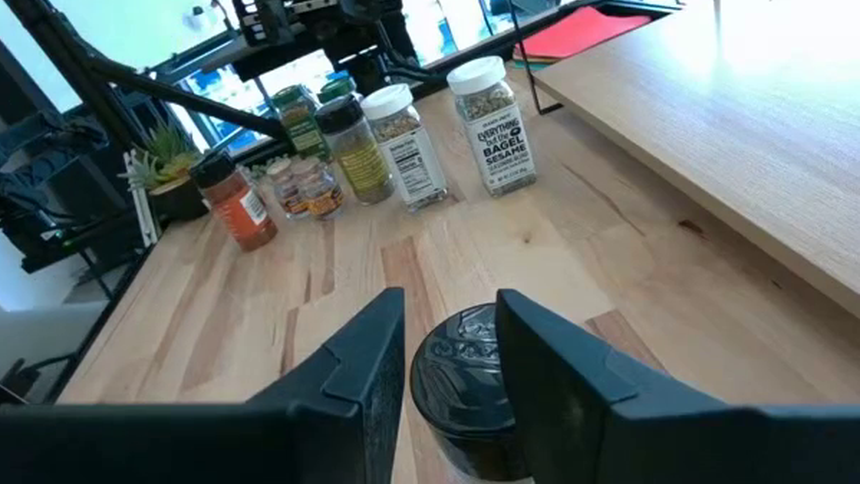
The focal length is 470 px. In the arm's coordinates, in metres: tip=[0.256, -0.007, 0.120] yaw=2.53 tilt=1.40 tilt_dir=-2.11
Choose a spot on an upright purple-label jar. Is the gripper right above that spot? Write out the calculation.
Upright purple-label jar: at (465, 377)
Spot straight below the gripper: (482, 374)
Offset right in the picture ≈ -0.004 m
Offset up in the picture ≈ 0.001 m
Picture right, in the arm's axes = (cos(yaw), sin(yaw)) = (cos(2.53), sin(2.53)) = (-0.819, 0.574)
Picture up, in the arm's axes = (-sin(yaw), cos(yaw)) = (-0.574, -0.819)
Move = offset right × picture right + offset up × picture up = -0.004 × (-0.819, 0.574) + 0.001 × (-0.574, -0.819) = (0.003, -0.003) m
New position = tip + move = (0.256, -0.007) + (0.003, -0.003) = (0.259, -0.010) m
Length of the move = √(0.003² + (-0.003)²) = 0.004 m
Lined up (within 0.02 m)? 0.004 < 0.02, so yes
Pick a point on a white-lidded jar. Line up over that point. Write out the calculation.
White-lidded jar: at (501, 132)
Spot straight below the gripper: (482, 374)
Offset right in the picture ≈ 0.039 m
Offset up in the picture ≈ 0.275 m
Picture right, in the arm's axes = (cos(yaw), sin(yaw)) = (cos(2.53), sin(2.53)) = (-0.819, 0.574)
Picture up, in the arm's axes = (-sin(yaw), cos(yaw)) = (-0.574, -0.819)
Move = offset right × picture right + offset up × picture up = 0.039 × (-0.819, 0.574) + 0.275 × (-0.574, -0.819) = (-0.190, -0.203) m
New position = tip + move = (0.256, -0.007) + (-0.190, -0.203) = (0.066, -0.210) m
Length of the move = √((-0.190)² + (-0.203)²) = 0.278 m
Lined up to begin with (within 0.02 m)? 0.278 ≥ 0.02, so no
